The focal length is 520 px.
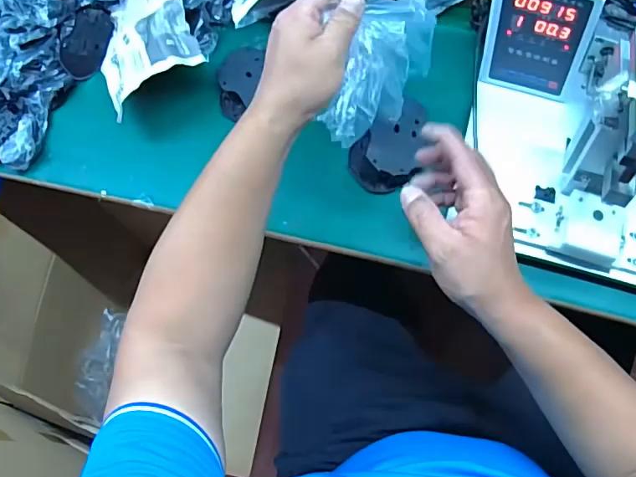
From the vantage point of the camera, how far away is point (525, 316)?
1.251ft

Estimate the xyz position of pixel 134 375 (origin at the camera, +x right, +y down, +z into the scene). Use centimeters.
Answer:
(-14.5, 10.5, 37.6)

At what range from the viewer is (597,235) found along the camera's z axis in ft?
1.493

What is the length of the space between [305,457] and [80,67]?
657 millimetres

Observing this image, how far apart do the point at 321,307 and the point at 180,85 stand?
14.98 inches

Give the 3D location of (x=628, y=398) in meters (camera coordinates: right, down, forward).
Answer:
(0.259, 0.130, 0.358)

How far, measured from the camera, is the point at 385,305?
2.345 ft

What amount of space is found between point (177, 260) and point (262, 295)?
2.028ft

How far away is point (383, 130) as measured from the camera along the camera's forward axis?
57.5cm

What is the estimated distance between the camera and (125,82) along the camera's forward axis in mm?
604

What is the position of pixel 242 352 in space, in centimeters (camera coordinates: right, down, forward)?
(-13.2, 19.6, 87.0)

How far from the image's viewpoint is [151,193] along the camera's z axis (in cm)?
63.0

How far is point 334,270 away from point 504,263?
39.3 cm

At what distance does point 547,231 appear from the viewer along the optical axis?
19.17 inches

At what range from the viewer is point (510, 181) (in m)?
0.547

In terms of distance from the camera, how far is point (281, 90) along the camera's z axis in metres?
0.415

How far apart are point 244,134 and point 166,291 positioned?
0.142 m
